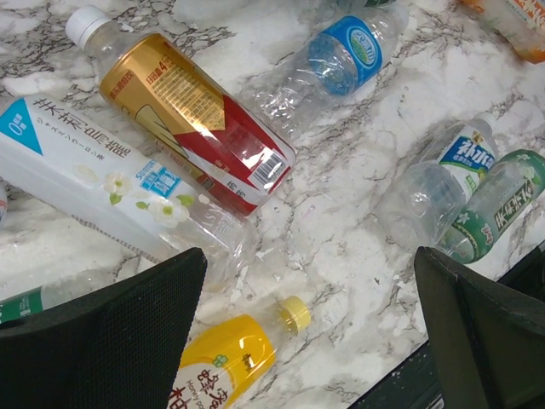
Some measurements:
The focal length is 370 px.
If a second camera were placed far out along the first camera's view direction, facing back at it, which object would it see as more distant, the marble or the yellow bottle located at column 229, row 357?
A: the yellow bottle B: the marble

A

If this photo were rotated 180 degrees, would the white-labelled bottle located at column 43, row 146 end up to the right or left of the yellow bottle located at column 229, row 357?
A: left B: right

B

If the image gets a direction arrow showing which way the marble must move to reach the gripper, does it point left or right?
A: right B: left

B

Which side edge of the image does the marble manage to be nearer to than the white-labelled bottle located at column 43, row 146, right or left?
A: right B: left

A

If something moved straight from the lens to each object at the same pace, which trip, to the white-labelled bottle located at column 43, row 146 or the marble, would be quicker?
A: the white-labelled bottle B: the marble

A

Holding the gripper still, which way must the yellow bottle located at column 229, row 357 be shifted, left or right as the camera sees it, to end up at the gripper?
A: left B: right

B

